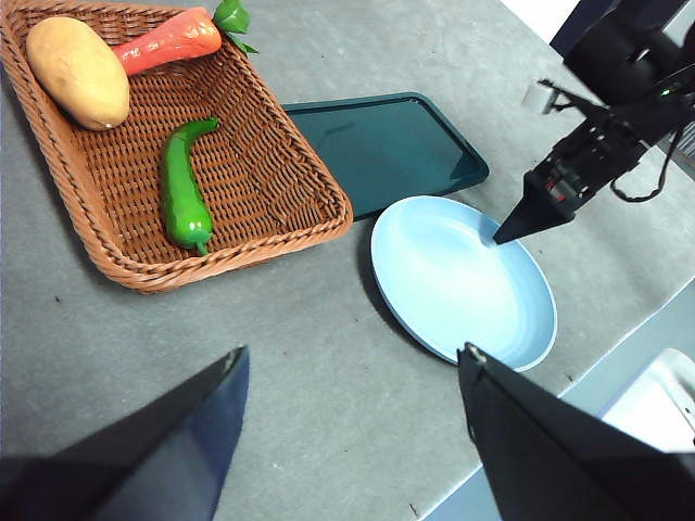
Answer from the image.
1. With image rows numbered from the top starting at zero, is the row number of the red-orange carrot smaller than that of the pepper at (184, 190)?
yes
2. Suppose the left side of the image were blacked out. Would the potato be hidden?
yes
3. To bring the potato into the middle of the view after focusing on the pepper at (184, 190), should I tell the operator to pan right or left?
left
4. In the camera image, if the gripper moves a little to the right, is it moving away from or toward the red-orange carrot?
away from
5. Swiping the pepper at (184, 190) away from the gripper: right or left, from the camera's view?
left
